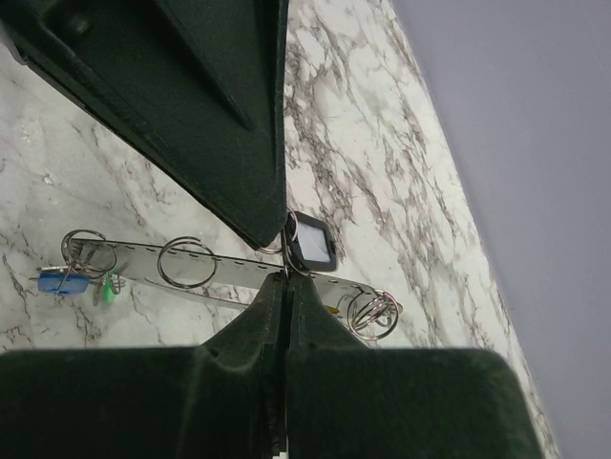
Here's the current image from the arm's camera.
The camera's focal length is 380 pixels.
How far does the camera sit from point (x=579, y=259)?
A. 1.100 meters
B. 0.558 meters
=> B.
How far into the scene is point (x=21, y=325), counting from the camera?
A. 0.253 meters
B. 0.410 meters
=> A.
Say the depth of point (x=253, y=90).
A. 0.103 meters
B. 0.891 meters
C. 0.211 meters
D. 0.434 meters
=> A.
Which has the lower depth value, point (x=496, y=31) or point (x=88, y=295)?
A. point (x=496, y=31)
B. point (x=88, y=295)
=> B.
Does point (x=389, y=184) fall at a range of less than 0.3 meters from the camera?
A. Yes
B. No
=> B.
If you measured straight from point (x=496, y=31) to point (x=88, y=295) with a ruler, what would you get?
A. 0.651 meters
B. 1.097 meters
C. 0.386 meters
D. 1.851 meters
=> A.
